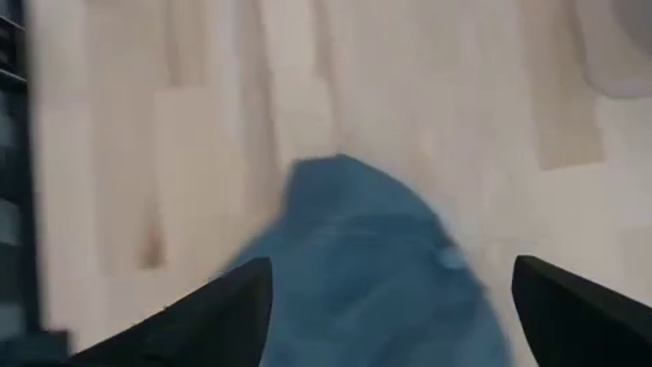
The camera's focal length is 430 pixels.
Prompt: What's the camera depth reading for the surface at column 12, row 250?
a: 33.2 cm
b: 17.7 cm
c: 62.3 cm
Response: a

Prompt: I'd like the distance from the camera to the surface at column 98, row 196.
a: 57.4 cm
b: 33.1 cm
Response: b

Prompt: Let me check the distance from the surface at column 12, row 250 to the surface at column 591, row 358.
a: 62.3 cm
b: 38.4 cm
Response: b

